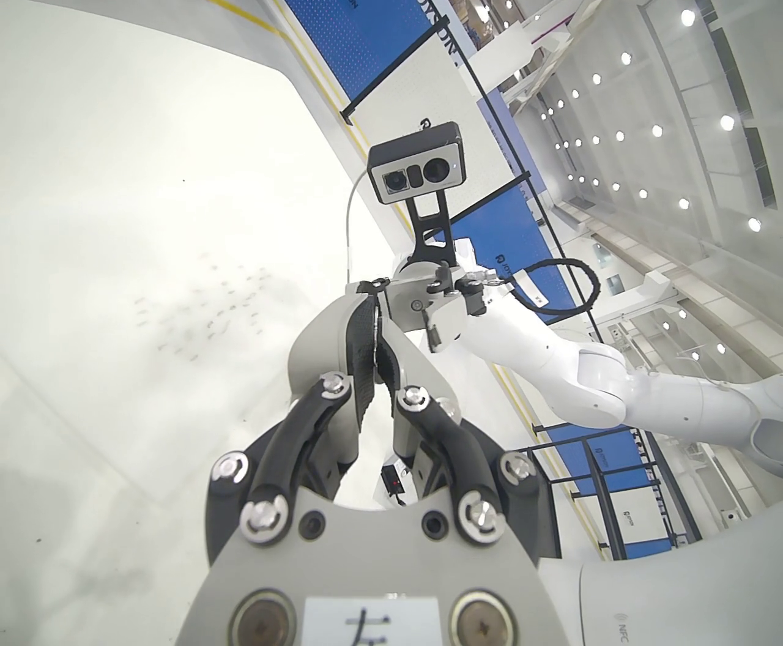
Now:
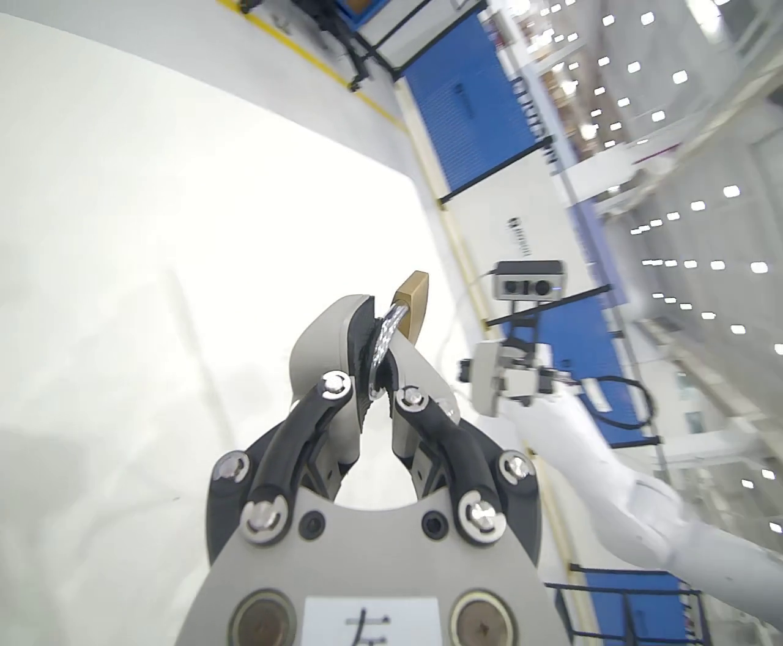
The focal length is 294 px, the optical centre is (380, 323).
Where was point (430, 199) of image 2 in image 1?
[332, 114]
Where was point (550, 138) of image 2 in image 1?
[443, 20]
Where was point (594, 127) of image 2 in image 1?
[487, 7]
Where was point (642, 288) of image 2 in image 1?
[557, 172]
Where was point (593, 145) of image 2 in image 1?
[491, 28]
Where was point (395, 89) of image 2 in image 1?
out of view
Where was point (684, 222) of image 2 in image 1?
[585, 98]
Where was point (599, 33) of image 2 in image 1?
out of view
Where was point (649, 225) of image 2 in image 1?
[556, 107]
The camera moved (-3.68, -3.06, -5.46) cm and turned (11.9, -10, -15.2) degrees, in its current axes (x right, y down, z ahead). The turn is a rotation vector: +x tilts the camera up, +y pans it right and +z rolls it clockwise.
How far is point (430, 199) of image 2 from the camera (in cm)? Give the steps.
In image 1: (332, 114)
Lens distortion: small
Corrected for the turn = (332, 114) rotated by (-11.9, 10, 15.2) degrees = (428, 196)
Disparity in y = 196 - 199 = -3 px, too small to triangulate
Depth by eye ≈ 295.8 cm
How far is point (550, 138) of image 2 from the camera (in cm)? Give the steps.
In image 1: (443, 20)
Lens distortion: too large to triangulate
Depth by eye ≈ 246.5 cm
